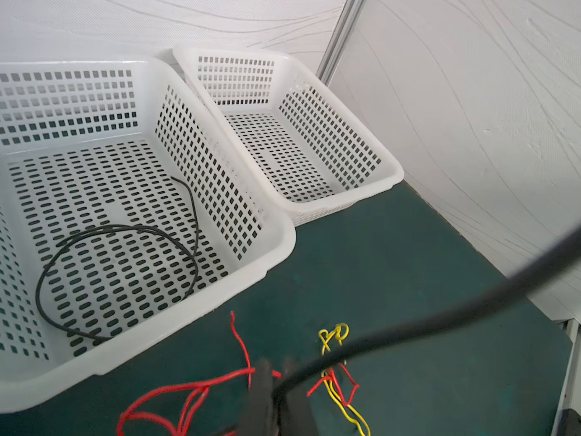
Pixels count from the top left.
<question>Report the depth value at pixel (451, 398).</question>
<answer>About 0.373 m.</answer>
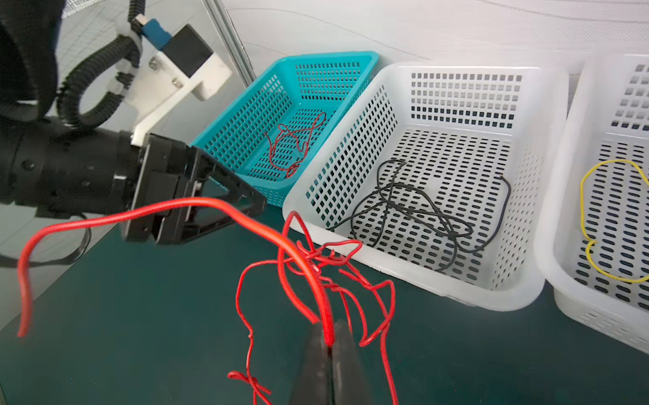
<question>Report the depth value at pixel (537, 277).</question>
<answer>About 0.220 m.</answer>
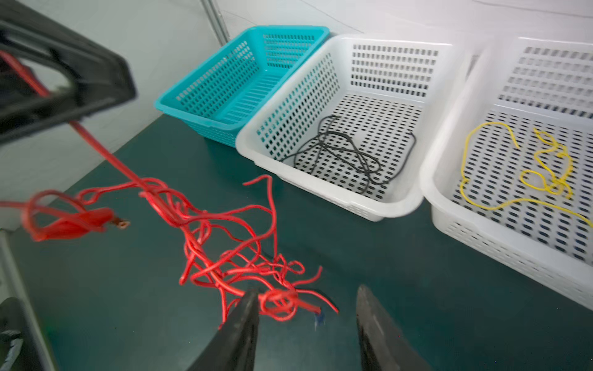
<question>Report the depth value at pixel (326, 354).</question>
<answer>About 0.236 m.</answer>
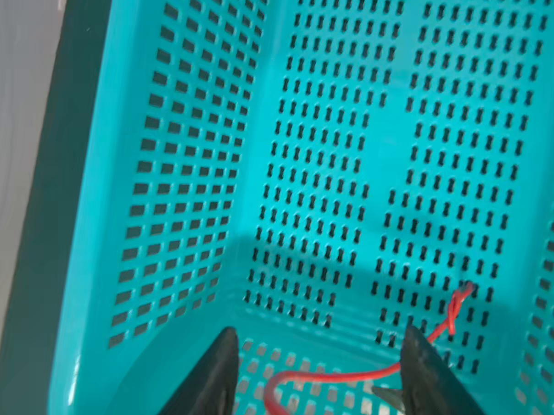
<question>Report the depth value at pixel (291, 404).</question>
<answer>About 0.193 m.</answer>
